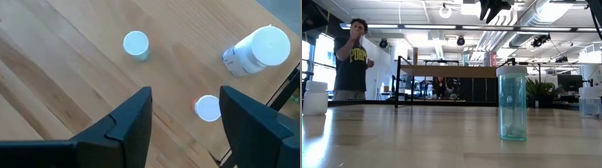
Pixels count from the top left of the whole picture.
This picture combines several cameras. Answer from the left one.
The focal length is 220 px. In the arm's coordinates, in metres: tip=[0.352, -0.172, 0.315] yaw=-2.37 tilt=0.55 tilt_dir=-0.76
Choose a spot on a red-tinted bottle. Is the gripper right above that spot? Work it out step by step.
Red-tinted bottle: at (207, 108)
Where the gripper would land: (180, 98)
Error right in the image ≈ 0.026 m
Error up in the image ≈ -0.011 m
Image right, in the arm's axes = (cos(yaw), sin(yaw)) = (cos(-2.37), sin(-2.37)) = (-0.717, -0.697)
Image up, in the arm's axes = (-sin(yaw), cos(yaw)) = (0.697, -0.717)
Move = error right × image right + error up × image up = 0.026 × (-0.717, -0.697) + (-0.011) × (0.697, -0.717) = (-0.026, -0.010) m
Target = tip + move = (0.352, -0.172) + (-0.026, -0.010) = (0.326, -0.182) m
Length of the move = √((-0.026)² + (-0.010)²) = 0.028 m
Lined up (within 0.02 m)? 0.028 ≥ 0.02, so no
